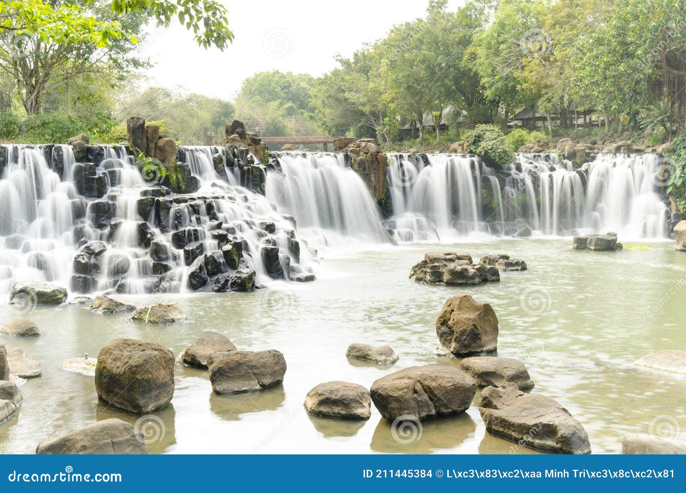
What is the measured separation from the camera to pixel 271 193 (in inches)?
903

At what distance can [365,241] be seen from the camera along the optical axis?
23656 mm

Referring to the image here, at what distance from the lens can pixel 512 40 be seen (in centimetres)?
3950

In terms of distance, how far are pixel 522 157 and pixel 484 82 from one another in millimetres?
12879

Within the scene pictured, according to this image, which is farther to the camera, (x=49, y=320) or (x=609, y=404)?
(x=49, y=320)

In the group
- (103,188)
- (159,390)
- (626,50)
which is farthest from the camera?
(626,50)

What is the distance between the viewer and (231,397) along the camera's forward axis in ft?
21.9

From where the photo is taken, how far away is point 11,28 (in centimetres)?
799

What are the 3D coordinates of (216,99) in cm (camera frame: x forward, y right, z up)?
(6353, -1236, 1433)

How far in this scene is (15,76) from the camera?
28906mm

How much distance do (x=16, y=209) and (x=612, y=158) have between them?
2355 centimetres

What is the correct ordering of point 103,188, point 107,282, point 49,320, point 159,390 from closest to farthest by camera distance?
1. point 159,390
2. point 49,320
3. point 107,282
4. point 103,188

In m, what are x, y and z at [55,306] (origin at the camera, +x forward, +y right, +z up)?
(12.12, -5.35, -1.12)

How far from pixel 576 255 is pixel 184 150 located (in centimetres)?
1254

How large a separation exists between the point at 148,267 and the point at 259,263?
2.58m

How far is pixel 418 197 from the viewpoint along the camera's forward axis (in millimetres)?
27609

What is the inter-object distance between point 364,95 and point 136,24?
77.6ft

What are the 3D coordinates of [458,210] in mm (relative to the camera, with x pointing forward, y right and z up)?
(28125, 4992, 1547)

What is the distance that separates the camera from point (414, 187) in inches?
1090

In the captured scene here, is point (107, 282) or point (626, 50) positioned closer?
point (107, 282)

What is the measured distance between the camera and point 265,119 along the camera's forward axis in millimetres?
73438

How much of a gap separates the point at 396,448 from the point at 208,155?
16878 mm

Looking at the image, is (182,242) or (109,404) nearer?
(109,404)
